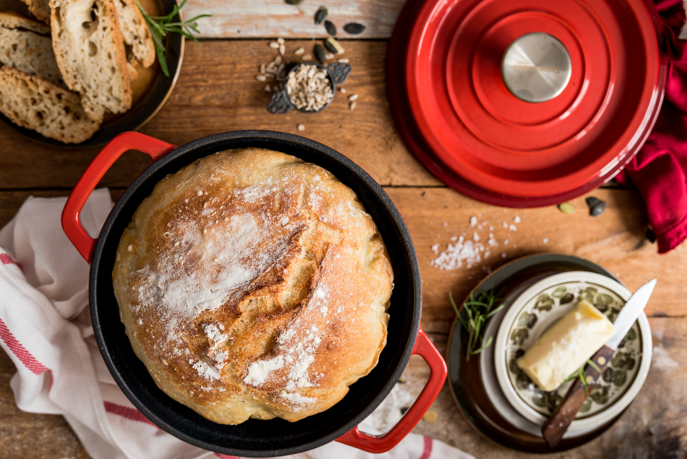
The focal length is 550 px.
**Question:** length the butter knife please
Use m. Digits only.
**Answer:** 0.177

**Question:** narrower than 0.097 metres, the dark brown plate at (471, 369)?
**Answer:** Nope.

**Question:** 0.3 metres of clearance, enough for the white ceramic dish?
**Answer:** Yep.

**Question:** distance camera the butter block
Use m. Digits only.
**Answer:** 0.485

